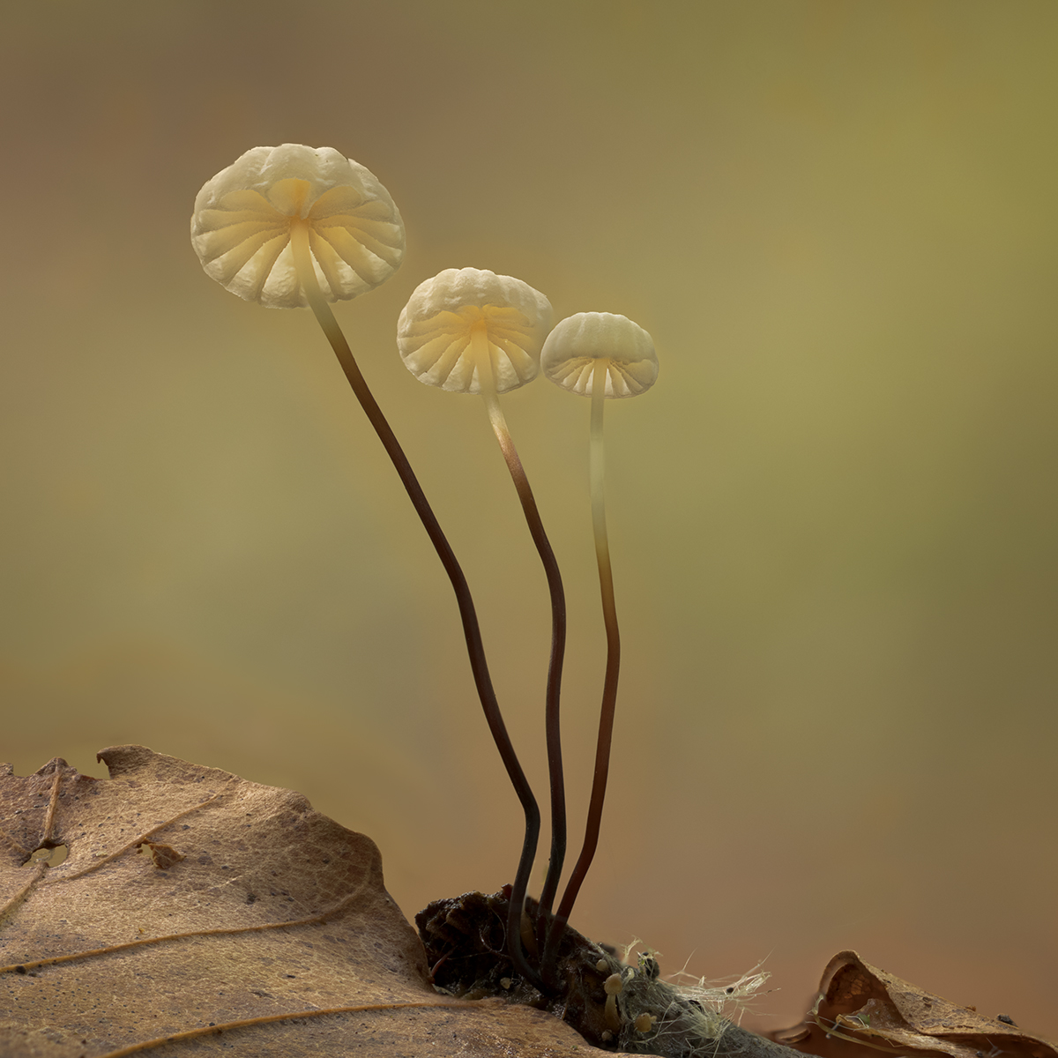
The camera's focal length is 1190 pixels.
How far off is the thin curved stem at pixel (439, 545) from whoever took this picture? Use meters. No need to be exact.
0.05 meters

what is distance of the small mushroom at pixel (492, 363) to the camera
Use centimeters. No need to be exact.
6 centimeters

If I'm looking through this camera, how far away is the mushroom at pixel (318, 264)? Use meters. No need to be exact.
0.06 meters

